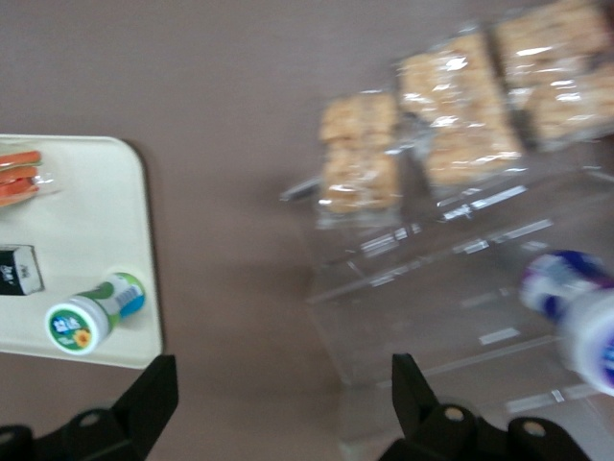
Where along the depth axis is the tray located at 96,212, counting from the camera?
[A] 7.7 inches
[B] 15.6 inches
B
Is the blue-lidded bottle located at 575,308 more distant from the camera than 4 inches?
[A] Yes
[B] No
A
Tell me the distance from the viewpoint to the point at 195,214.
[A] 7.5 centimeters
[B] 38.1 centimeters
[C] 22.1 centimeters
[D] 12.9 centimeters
B
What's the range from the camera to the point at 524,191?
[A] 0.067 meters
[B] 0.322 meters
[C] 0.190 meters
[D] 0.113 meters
B
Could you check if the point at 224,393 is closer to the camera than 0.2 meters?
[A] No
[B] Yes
A
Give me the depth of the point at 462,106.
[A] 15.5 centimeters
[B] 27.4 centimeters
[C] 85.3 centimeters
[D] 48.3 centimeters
B
